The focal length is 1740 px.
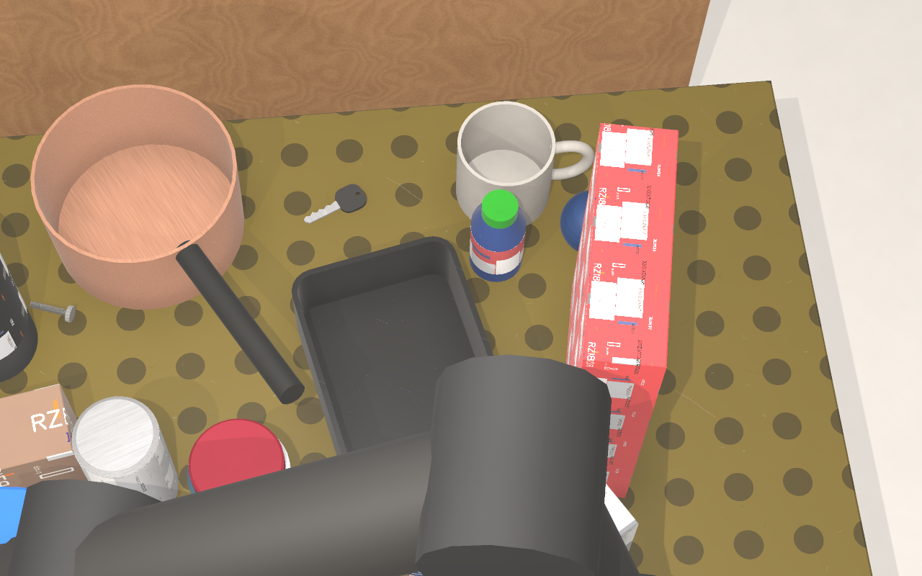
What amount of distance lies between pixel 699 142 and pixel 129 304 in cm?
52.7

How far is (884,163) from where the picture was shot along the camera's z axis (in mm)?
2291

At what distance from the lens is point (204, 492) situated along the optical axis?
1.022 m

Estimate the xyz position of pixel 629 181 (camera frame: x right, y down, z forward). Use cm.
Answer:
(12.0, -7.6, 124.3)

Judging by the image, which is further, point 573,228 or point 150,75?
point 150,75

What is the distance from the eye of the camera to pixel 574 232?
1.486m

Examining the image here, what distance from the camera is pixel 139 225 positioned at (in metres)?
1.524

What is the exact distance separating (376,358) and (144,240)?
232mm

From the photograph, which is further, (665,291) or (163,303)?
(163,303)

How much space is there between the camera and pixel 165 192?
153.9 cm

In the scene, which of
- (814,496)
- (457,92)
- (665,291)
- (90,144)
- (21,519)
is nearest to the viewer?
(21,519)

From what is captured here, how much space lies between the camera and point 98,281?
4.772 feet

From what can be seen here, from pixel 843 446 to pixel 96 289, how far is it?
642 millimetres

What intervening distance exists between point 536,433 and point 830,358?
1356 millimetres

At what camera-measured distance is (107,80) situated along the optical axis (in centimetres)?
191.5

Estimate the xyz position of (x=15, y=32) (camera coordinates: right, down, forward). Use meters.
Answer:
(-0.465, -0.267, 1.817)

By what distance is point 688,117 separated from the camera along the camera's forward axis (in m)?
1.587
